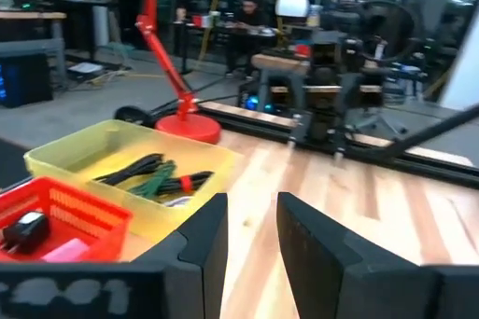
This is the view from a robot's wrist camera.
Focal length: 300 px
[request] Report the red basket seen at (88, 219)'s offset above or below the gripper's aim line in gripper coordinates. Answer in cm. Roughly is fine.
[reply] down by 15
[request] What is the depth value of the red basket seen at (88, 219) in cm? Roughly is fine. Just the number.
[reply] 37
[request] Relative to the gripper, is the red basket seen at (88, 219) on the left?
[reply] yep
